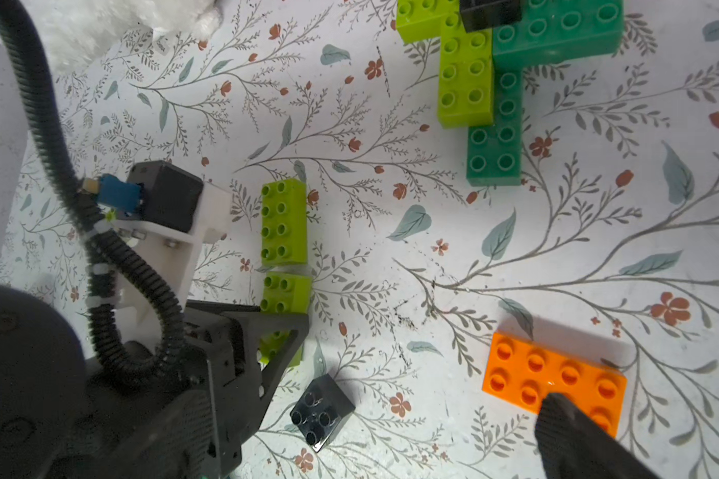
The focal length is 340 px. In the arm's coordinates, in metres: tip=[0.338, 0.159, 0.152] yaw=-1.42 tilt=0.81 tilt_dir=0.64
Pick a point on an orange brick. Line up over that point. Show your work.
Orange brick: pixel (528, 371)
Where the gripper would land: (472, 353)
Error right in the picture ~ 0.033 m
Error up in the picture ~ -0.004 m
Picture right, in the arm's axes = (cos(yaw), sin(yaw)) = (cos(-1.42), sin(-1.42)) = (0.150, -0.989)
Picture up, in the arm's axes = (-sin(yaw), cos(yaw)) = (0.989, 0.150)
Move = error right * picture right + error up * picture up = 0.033 * (0.150, -0.989) + (-0.004) * (0.989, 0.150) = (0.001, -0.033) m
New position = tip + move = (0.338, 0.159) + (0.001, -0.033) = (0.339, 0.126) m
Distance to move = sqrt(0.001**2 + (-0.033)**2) = 0.033 m
Lined up to begin with (within 0.02 m)? 0.033 >= 0.02, so no
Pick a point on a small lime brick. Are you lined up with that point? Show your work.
Small lime brick: pixel (283, 195)
Where the gripper would land: (472, 353)
Error right in the picture ~ -0.139 m
Error up in the picture ~ 0.107 m
Picture right, in the arm's axes = (cos(yaw), sin(yaw)) = (cos(-1.42), sin(-1.42)) = (0.150, -0.989)
Picture up, in the arm's axes = (-sin(yaw), cos(yaw)) = (0.989, 0.150)
Move = error right * picture right + error up * picture up = -0.139 * (0.150, -0.989) + 0.107 * (0.989, 0.150) = (0.085, 0.154) m
New position = tip + move = (0.338, 0.159) + (0.085, 0.154) = (0.423, 0.313) m
Distance to move = sqrt(0.085**2 + 0.154**2) = 0.176 m
Lined up (within 0.02 m)? 0.176 >= 0.02, so no
